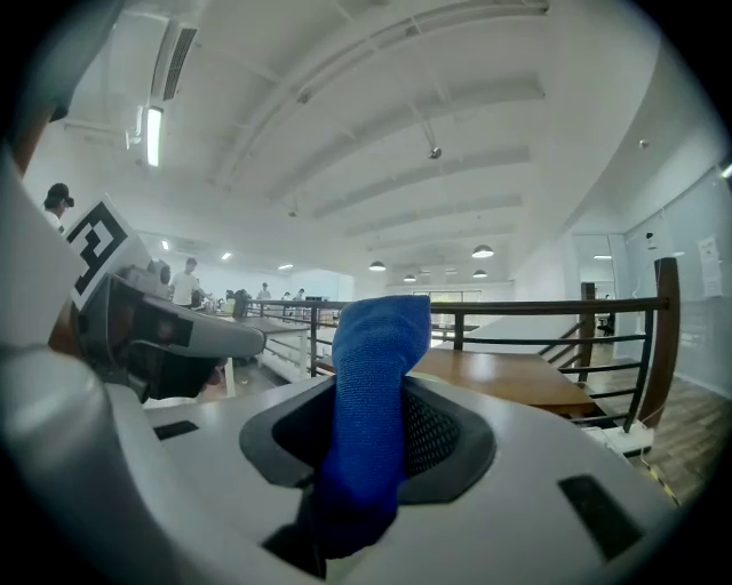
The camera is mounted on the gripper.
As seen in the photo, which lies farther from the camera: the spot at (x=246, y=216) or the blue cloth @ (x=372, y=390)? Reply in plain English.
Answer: The spot at (x=246, y=216) is further.
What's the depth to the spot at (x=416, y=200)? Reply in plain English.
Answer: Around 3.78 meters.
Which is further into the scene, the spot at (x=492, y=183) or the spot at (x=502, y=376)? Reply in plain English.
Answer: The spot at (x=492, y=183) sits farther back.
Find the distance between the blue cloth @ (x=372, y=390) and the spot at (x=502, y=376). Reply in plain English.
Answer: Estimated: 0.72 meters.
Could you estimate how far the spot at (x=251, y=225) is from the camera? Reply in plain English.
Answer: That's 3.76 meters.
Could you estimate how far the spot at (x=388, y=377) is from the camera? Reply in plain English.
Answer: The depth is 0.07 meters.
